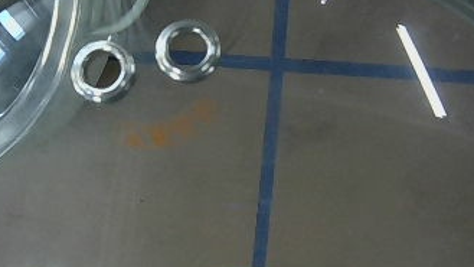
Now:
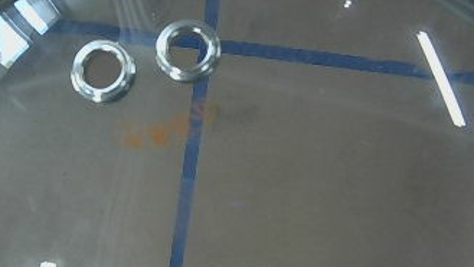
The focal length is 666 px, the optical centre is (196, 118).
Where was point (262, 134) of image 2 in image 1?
[340, 152]
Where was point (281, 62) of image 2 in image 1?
[357, 79]
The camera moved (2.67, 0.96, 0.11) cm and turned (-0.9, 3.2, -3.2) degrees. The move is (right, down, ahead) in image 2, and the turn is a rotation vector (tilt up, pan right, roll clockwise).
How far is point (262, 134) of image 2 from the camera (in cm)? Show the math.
In image 1: (340, 152)
Lens distortion: small
Without the rotation = (340, 152) rotated by (0.9, -3.2, 3.2) degrees = (300, 148)
Disparity in x = 300 - 262 = 38 px
Pixels from centre = 300 - 196 = 104 px
Depth = (focal length * move right - pixels from centre * move ahead) / disparity = (666 * 2.67 - 104 * 0.11) / 38 = (1778.22 - 11.44) / 38 = 1766.78 / 38 = 46.5 cm
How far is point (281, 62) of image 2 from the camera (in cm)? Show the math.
In image 1: (357, 79)
Lens distortion: small
Without the rotation = (357, 79) rotated by (0.9, -3.2, 3.2) degrees = (320, 77)
Disparity in x = 320 - 281 = 39 px
Pixels from centre = 320 - 196 = 124 px
Depth = (focal length * move right - pixels from centre * move ahead) / disparity = (666 * 2.67 - 124 * 0.11) / 39 = (1778.22 - 13.64) / 39 = 1764.58 / 39 = 45.2 cm
